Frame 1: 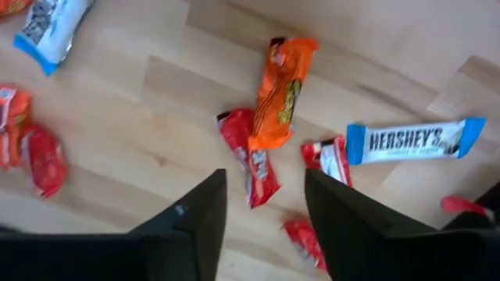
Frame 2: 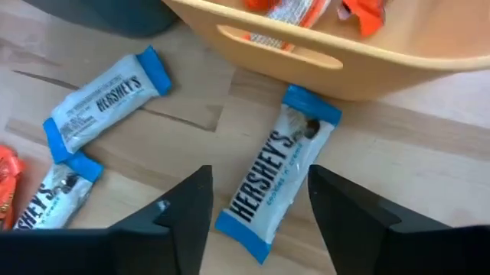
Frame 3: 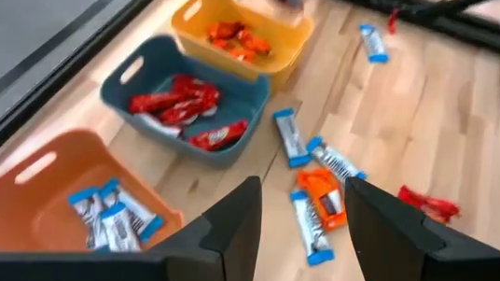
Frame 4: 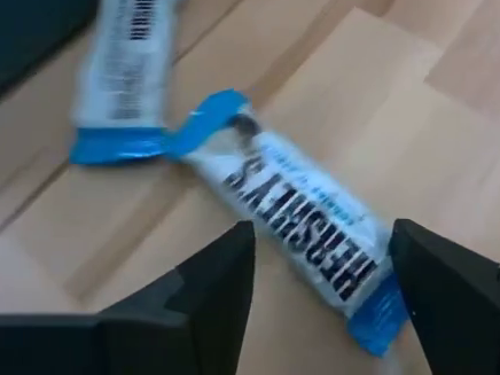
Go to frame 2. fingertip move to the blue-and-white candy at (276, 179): Right by 8 mm, down by 16 mm, forward by 25 mm.
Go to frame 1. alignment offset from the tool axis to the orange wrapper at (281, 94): Right by 11 mm, up by 25 mm.
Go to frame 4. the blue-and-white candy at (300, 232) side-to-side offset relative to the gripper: Left by 8 mm.
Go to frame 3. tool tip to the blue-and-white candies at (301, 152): 333 mm.
